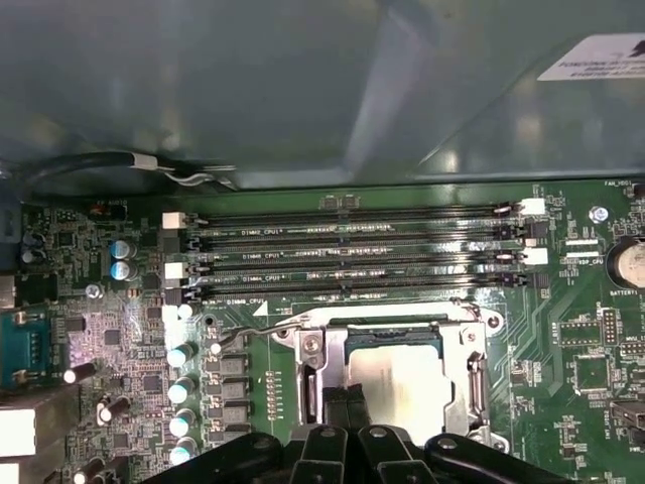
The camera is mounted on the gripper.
1. Say whether the thin metal lever located at (249, 332) is located less than 10 cm from the camera that shot this. If something is missing from the image, reply "N/A".
No.
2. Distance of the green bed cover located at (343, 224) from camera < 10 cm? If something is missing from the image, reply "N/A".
N/A
3. Along the viewing direction, how far away is point (339, 246)?
About 18 cm.
